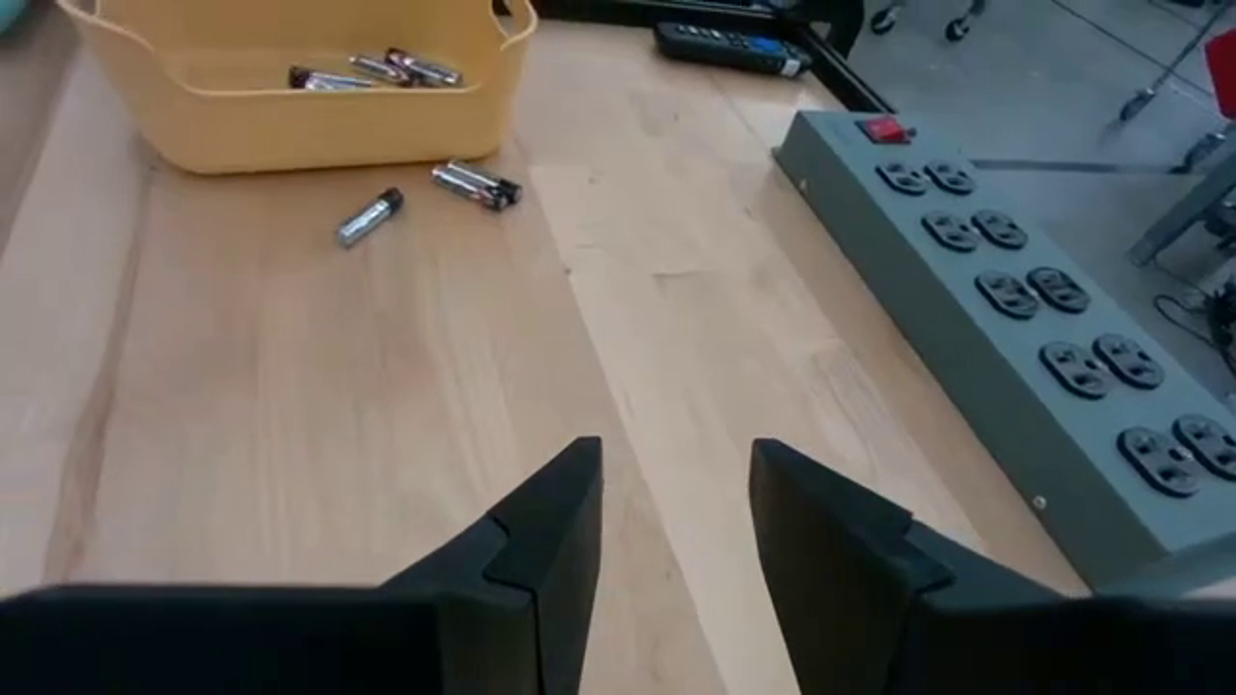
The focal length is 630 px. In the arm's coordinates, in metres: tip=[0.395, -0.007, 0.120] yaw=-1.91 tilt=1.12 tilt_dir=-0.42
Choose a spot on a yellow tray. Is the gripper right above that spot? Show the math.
Yellow tray: pixel (199, 56)
Going straight down, the gripper lands at: (587, 677)
Error right in the picture ≈ -0.243 m
Error up in the picture ≈ 0.306 m
Picture right, in the arm's axes = (cos(yaw), sin(yaw)) = (cos(-1.91), sin(-1.91)) = (-0.333, -0.943)
Picture up, in the arm's axes = (-sin(yaw), cos(yaw)) = (0.943, -0.333)
Move = error right × picture right + error up × picture up = -0.243 × (-0.333, -0.943) + 0.306 × (0.943, -0.333) = (0.369, 0.127) m
New position = tip + move = (0.395, -0.007) + (0.369, 0.127) = (0.764, 0.120) m
Length of the move = √(0.369² + 0.127²) = 0.390 m
Lined up (within 0.02 m)? 0.390 ≥ 0.02, so no
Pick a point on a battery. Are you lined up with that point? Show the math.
Battery: pixel (367, 221)
Going straight down, the gripper lands at: (587, 677)
Error right in the picture ≈ -0.120 m
Error up in the picture ≈ 0.195 m
Picture right, in the arm's axes = (cos(yaw), sin(yaw)) = (cos(-1.91), sin(-1.91)) = (-0.333, -0.943)
Picture up, in the arm's axes = (-sin(yaw), cos(yaw)) = (0.943, -0.333)
Move = error right × picture right + error up × picture up = -0.120 × (-0.333, -0.943) + 0.195 × (0.943, -0.333) = (0.224, 0.048) m
New position = tip + move = (0.395, -0.007) + (0.224, 0.048) = (0.619, 0.041) m
Length of the move = √(0.224² + 0.048²) = 0.229 m
Lined up (within 0.02 m)? 0.229 ≥ 0.02, so no
